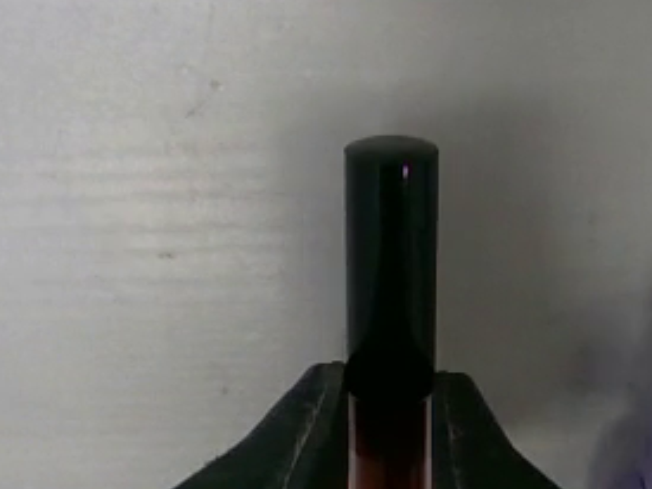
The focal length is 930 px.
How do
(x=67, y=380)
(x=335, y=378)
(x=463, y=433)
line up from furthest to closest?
(x=67, y=380), (x=335, y=378), (x=463, y=433)

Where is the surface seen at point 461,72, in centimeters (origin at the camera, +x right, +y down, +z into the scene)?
(2.0, -2.6, 13.8)

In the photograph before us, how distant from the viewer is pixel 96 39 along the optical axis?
0.465ft

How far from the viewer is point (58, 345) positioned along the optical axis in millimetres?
162

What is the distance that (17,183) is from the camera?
0.151 metres

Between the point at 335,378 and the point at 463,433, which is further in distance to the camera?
the point at 335,378

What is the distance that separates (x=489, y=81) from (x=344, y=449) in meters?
0.058

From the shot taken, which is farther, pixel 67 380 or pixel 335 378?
pixel 67 380

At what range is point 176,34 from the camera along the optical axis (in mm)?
140

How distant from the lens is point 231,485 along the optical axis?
0.095 m

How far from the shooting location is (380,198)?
0.414 feet

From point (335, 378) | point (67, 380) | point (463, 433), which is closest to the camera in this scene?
point (463, 433)

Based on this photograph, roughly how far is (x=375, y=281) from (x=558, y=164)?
0.036 metres

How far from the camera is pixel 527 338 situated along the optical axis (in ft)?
0.502

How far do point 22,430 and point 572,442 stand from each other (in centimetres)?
9.8

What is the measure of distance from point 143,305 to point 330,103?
0.047 m

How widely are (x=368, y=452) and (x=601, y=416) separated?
0.045 m

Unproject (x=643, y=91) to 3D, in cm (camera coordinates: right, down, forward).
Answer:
(4.8, -2.3, 13.6)

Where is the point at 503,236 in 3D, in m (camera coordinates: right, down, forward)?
(0.029, -0.001, 0.147)

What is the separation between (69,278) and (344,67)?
58 mm

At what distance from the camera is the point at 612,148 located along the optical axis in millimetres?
140

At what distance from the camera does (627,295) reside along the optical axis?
14.9 cm
